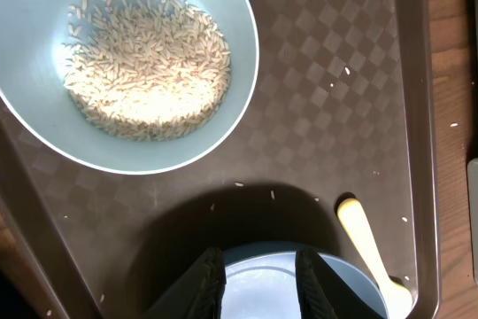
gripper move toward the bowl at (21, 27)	left 11.0 cm, up 6.9 cm, forward 7.6 cm
